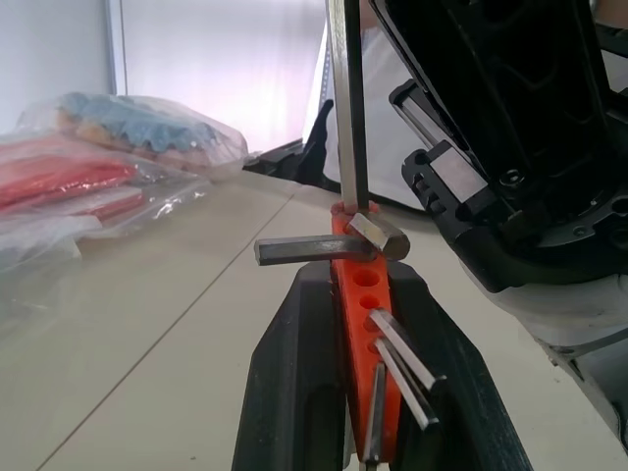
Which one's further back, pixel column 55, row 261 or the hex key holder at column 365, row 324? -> Pixel column 55, row 261.
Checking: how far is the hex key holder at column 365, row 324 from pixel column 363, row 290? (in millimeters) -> 7 millimeters.
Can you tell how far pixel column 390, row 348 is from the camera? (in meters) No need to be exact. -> 0.06 meters.
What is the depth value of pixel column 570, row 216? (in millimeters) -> 84 millimeters.
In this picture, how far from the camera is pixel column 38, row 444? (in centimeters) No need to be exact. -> 23 centimeters.
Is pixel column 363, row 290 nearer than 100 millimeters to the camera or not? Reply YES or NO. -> YES.
